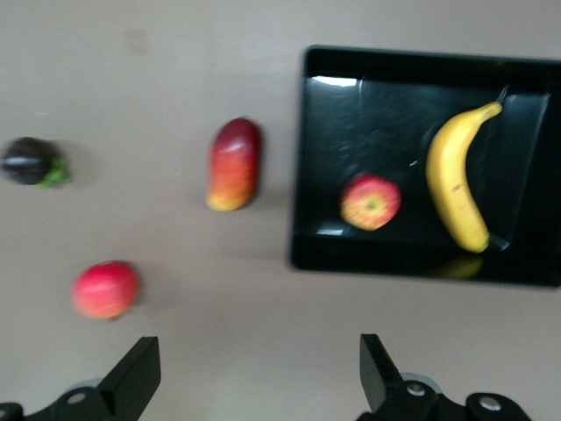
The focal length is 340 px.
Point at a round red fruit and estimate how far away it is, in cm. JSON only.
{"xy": [106, 289], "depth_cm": 45.9}
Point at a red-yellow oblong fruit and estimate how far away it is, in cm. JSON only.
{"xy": [235, 164], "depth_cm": 40.9}
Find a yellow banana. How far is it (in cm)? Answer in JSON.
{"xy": [456, 174], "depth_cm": 41.7}
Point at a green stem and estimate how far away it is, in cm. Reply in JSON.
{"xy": [57, 172], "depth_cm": 45.7}
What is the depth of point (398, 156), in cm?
45.1
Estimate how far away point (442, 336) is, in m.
0.521
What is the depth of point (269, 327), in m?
0.532
